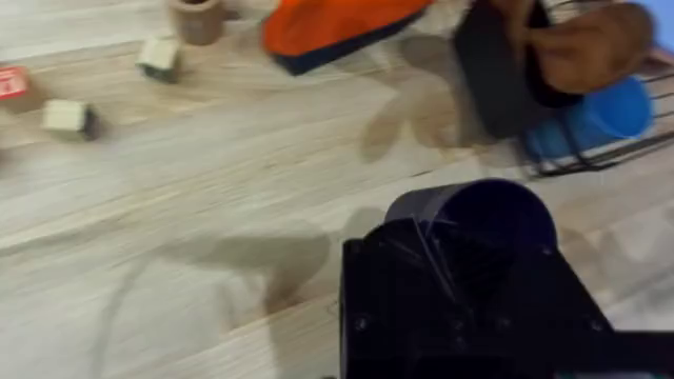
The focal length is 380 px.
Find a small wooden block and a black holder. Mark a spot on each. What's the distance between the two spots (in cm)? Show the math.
Small wooden block: pixel (158, 61), depth ≈ 38.4 cm
Black holder: pixel (516, 100), depth ≈ 37.5 cm
Offset across the image ≈ 35.6 cm
Depth offset = 38.4 - 37.5 = 0.9 cm
Distance = √(offset across the image² + depth offset²) = √(35.6² + 0.9²) = 35.6 cm
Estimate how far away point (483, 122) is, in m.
0.441
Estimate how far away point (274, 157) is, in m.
0.418
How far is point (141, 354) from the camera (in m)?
0.349
